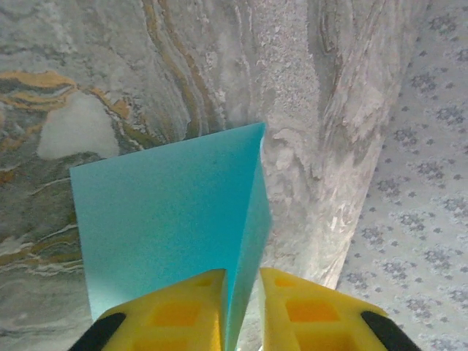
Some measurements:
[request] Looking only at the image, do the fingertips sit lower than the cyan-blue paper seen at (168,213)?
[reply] yes
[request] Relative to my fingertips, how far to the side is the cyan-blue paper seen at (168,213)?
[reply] 2.7cm to the left
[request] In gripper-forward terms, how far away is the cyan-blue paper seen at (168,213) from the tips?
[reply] 2.1cm
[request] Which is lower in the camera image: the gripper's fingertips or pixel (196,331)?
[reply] pixel (196,331)
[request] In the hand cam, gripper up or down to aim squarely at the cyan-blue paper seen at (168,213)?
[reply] up
